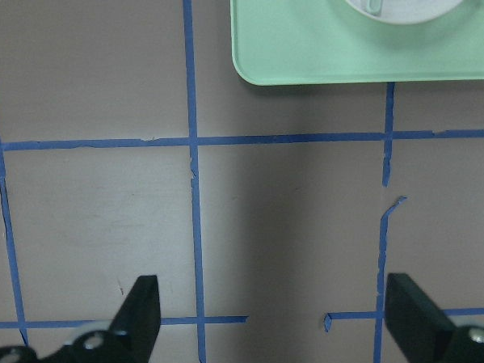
From the lens, the plate at (421, 14) is about 17 inches away.
The lateral shift required before the jaws line up with the plate at (421, 14) is 7 inches right.
In the eye-in-hand camera, the up/down gap between the gripper's aim and the plate at (421, 14) is 7 inches up.
